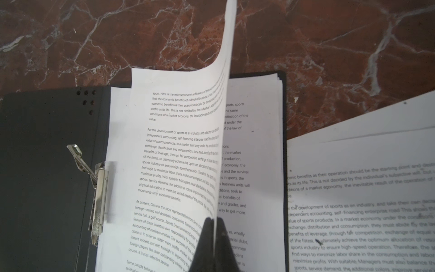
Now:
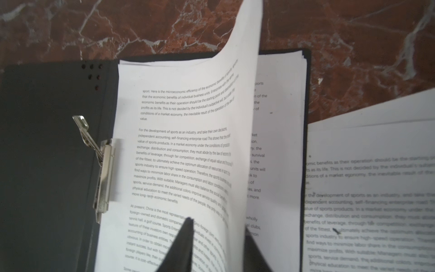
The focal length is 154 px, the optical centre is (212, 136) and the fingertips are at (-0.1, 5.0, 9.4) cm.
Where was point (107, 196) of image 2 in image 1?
[101, 219]
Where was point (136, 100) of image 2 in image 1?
[128, 120]
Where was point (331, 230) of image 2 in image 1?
[314, 241]
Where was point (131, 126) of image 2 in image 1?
[123, 147]
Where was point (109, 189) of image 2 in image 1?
[104, 211]
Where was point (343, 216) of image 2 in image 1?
[324, 227]
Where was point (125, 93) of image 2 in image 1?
[117, 115]
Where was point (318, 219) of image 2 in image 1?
[301, 230]
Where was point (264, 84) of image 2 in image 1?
[245, 105]
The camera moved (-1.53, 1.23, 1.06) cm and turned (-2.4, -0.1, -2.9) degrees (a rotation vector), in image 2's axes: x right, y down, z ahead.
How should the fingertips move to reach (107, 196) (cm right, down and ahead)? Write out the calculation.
Match in image 1: (101, 219)
Lens distortion: small
With the camera's turn undone = (101, 219) rotated by (2.4, 0.1, 2.9) degrees = (100, 205)
Shift in y = 205 - 196 = 9 px, too small to triangulate
Estimated depth ≈ 17.0 cm
Right of the camera ≈ -11.6 cm
Down from the camera ≈ 6.2 cm
From the fingertips = (right, down, depth) - fingertips = (-11.6, 6.2, 17.0) - (-0.1, 5.0, 9.4) = (-11.5, 1.2, 7.6) cm
Would closing now pinch that exact spot? no
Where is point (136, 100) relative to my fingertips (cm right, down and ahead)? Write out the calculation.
Match in image 1: (128, 120)
Lens distortion: small
With the camera's turn undone = (128, 120) rotated by (2.4, 0.1, 2.9) degrees = (129, 109)
Shift in y = 109 - 100 = 9 px, too small to triangulate
Estimated depth ≈ 19.0 cm
Right of the camera ≈ -9.4 cm
Down from the camera ≈ -4.2 cm
From the fingertips = (right, down, depth) - fingertips = (-9.4, -4.2, 19.0) - (-0.1, 5.0, 9.4) = (-9.3, -9.2, 9.6) cm
Would closing now pinch that exact spot? no
